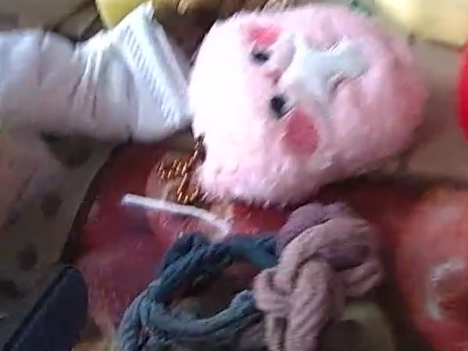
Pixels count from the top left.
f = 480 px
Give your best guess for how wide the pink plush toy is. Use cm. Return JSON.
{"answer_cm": 7.1}
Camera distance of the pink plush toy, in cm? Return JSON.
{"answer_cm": 13.1}
